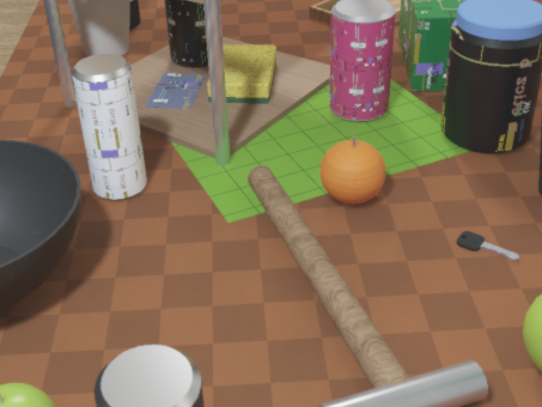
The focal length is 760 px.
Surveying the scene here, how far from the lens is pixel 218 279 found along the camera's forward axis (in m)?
0.64

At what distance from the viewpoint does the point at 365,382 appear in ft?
1.79

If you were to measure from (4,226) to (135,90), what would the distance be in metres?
0.28

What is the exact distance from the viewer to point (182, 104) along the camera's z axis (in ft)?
2.84

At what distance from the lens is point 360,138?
0.81m

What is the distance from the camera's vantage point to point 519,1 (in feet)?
2.45

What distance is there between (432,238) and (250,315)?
182 millimetres

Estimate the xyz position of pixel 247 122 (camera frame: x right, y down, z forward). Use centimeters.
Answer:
(-2.6, -8.8, 83.0)

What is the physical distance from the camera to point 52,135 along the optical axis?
0.84 metres

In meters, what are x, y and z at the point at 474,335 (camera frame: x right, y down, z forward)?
(0.151, 0.098, 0.580)

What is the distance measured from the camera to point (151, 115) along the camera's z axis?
849mm

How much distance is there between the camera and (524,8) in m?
0.73
